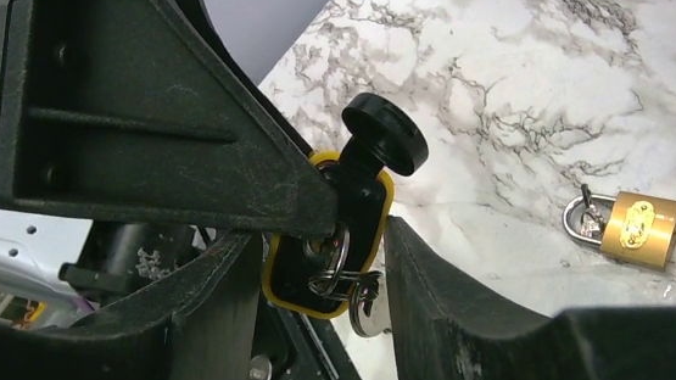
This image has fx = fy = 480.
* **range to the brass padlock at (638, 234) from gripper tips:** 18.5 cm
